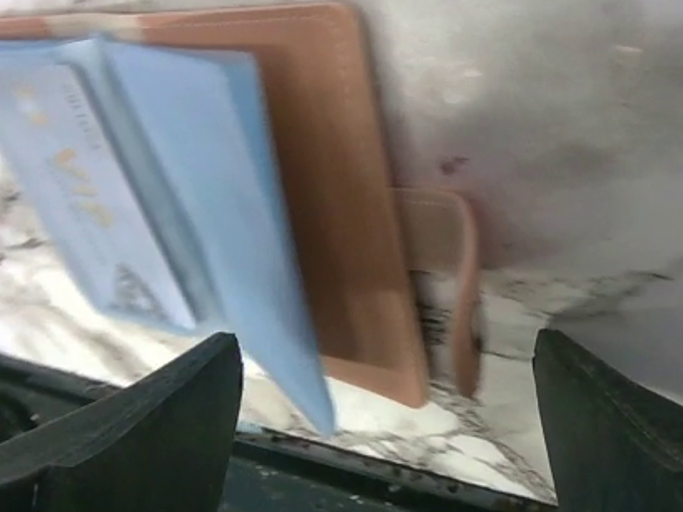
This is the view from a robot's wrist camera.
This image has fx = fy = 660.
(1) Estimate, in the real 3D scene, the distance from the point at 55,364 to the point at 102,179. No need to be exact.
Solution: 8 inches
(2) Checking: how far is the point at 465,356 from the point at 40,494? No need to be exact.
Solution: 4 inches
(3) i need the depth for the point at 40,494
No need to be exact.
Solution: 3 inches
